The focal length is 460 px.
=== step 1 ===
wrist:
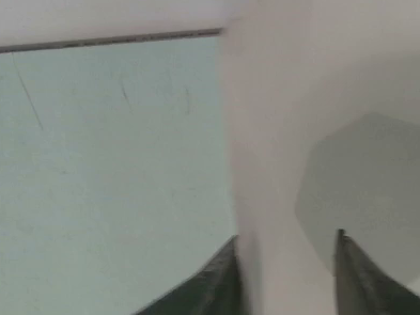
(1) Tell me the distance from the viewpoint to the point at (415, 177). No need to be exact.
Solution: approximately 9 inches
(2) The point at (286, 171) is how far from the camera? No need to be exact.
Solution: approximately 10 inches
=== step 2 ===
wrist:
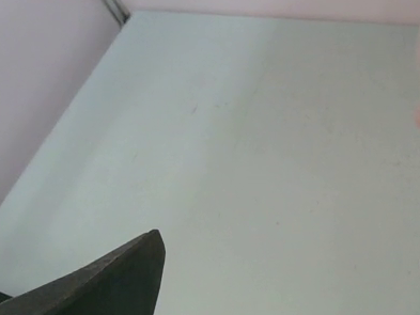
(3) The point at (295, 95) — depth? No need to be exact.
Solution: approximately 34 inches
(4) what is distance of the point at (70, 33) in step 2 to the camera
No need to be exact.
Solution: approximately 45 inches
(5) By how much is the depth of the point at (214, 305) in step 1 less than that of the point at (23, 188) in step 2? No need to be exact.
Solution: 36 inches
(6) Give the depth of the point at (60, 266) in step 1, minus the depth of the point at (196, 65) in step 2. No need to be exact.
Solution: -23 inches
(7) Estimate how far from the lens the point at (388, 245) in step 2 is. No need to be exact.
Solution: approximately 25 inches
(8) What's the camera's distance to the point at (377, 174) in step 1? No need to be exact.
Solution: approximately 9 inches
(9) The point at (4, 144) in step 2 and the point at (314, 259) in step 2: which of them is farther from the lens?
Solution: the point at (4, 144) in step 2
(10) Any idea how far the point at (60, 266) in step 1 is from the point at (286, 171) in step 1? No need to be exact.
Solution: approximately 10 inches
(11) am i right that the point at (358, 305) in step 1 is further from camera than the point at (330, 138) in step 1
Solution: no
